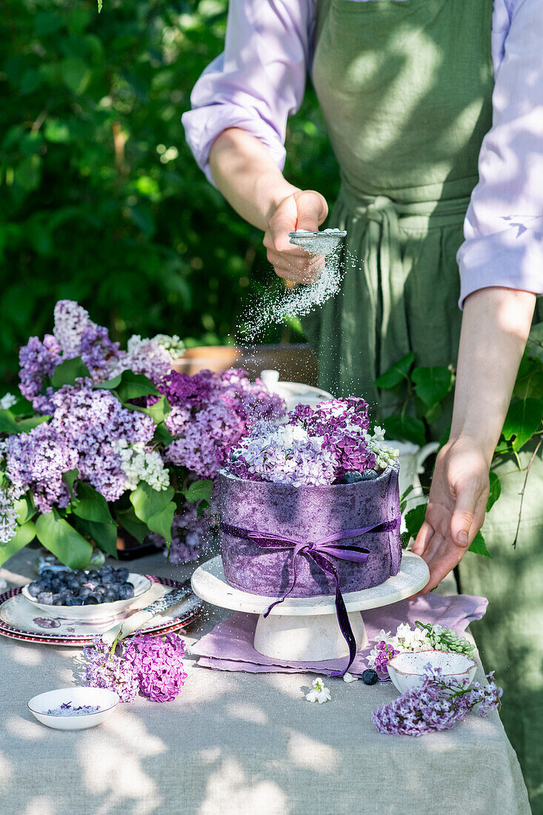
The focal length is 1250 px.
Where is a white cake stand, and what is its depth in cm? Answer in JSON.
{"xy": [307, 613], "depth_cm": 146.6}
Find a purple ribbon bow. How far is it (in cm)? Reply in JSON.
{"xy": [321, 561], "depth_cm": 149.0}
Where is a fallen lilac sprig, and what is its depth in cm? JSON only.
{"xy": [435, 705], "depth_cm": 135.7}
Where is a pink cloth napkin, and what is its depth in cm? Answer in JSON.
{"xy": [389, 619], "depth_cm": 163.7}
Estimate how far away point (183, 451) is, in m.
1.80
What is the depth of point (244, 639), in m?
1.59
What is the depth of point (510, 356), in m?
1.71
